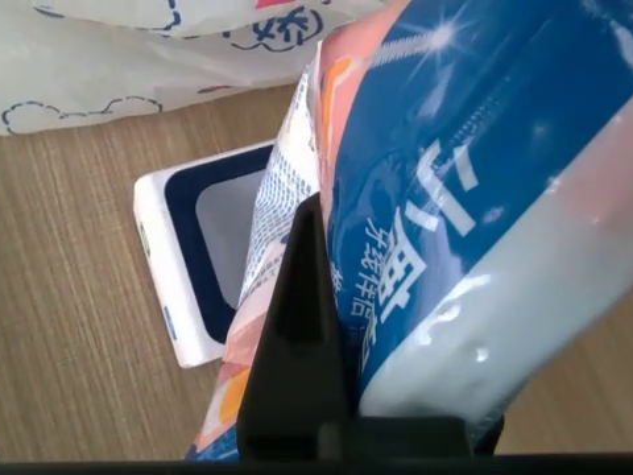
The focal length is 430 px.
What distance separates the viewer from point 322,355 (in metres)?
0.075

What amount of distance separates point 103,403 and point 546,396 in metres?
0.258

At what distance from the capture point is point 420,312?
0.209ft

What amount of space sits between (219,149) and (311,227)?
0.607 ft

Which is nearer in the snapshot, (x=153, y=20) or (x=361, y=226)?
(x=361, y=226)

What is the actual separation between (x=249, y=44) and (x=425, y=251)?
0.209 meters

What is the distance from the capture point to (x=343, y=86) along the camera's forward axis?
77 mm

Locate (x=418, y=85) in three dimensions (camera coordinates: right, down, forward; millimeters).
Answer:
(15, -23, 66)

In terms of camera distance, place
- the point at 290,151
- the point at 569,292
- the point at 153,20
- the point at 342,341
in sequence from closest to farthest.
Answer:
the point at 569,292
the point at 342,341
the point at 290,151
the point at 153,20

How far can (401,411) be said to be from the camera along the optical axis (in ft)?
0.217

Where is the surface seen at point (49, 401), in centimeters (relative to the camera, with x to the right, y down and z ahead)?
(-13.5, 8.3, 21.0)

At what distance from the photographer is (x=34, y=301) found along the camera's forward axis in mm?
218

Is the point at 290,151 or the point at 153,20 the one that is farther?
the point at 153,20

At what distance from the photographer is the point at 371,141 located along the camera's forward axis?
2.82 inches

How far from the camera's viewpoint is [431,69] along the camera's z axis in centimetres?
6.5

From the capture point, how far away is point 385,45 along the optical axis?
71 mm

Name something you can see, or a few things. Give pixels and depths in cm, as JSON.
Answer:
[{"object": "packet", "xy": [499, 226], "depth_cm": 5.7}, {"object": "scanner", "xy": [195, 251], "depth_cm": 19.7}]

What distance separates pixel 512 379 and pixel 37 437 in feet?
0.765
